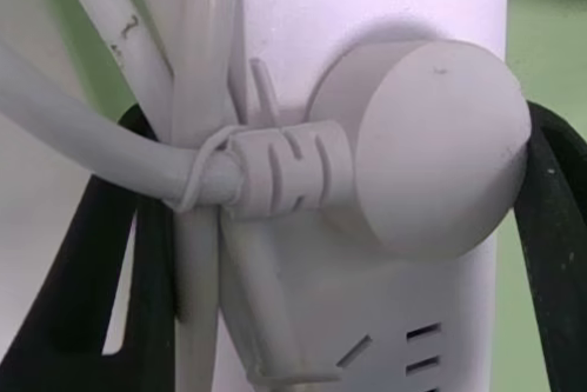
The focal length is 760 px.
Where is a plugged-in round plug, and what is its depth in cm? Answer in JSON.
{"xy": [424, 101], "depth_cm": 11.1}
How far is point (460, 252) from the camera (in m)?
0.12
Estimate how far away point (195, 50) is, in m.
0.10
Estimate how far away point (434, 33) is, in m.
0.12
